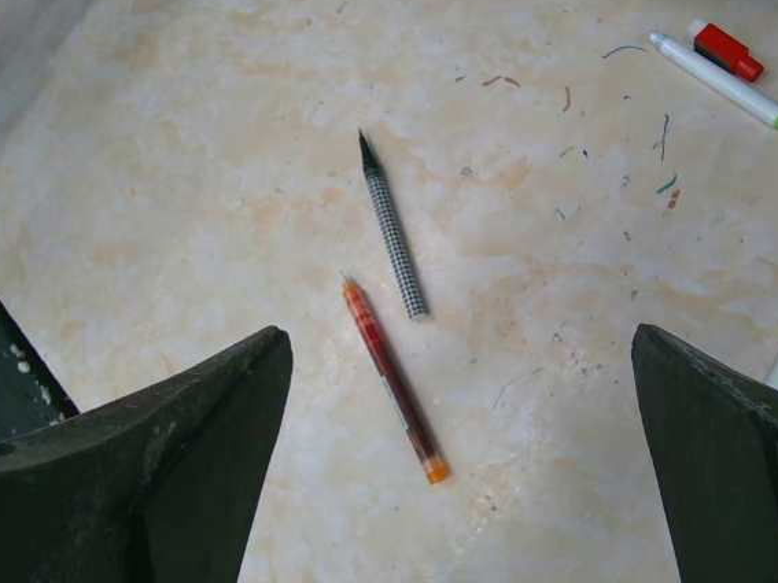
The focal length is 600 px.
If you rotated this photo by 180 degrees, would the grey pen at (378,191) be the higher of the two, compared with the white pen at (689,61)?
yes

Which way in the image would the white pen at (689,61) need to slide to cover the grey pen at (378,191), right or left?
left

If a robot correctly reported which side of the grey pen at (378,191) the white pen at (689,61) is on, what did it report, right or left?
right

